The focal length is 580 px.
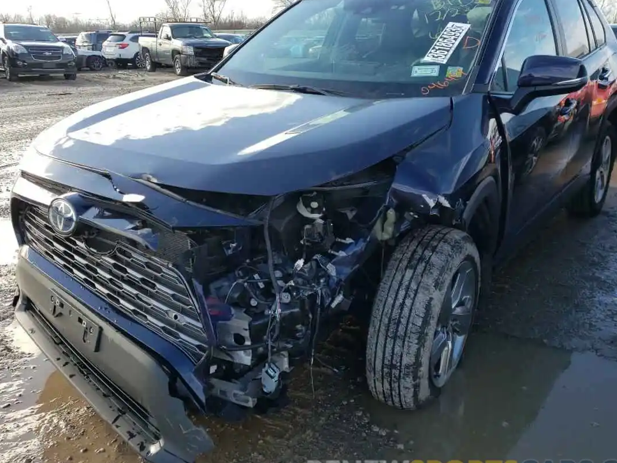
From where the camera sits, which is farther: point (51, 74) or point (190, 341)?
point (51, 74)

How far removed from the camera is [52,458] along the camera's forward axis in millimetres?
2476

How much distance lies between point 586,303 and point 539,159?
1068mm

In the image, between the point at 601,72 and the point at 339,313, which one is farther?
the point at 601,72

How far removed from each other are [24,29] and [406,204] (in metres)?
19.9

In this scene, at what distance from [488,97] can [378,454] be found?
170 centimetres

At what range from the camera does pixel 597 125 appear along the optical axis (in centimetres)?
439

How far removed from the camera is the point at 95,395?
7.48 ft

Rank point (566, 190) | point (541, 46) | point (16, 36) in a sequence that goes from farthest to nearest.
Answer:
point (16, 36)
point (566, 190)
point (541, 46)

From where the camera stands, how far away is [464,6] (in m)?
3.14

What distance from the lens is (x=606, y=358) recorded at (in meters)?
3.14

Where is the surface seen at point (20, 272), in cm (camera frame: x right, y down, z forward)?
(-131, 19, 267)

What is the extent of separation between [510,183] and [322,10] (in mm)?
1682

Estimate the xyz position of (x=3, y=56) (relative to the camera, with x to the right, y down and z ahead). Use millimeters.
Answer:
(-9392, -5381, 18056)

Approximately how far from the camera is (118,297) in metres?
2.18

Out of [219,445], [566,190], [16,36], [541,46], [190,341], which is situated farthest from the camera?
[16,36]

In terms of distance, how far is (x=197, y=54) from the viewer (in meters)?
19.1

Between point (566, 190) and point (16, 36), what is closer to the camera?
point (566, 190)

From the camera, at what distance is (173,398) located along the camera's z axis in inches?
76.7

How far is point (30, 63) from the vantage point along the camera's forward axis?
17732 mm

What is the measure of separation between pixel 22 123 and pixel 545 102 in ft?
31.7

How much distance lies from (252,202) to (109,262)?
0.60 meters

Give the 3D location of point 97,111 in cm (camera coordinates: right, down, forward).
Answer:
(-102, -58, 282)
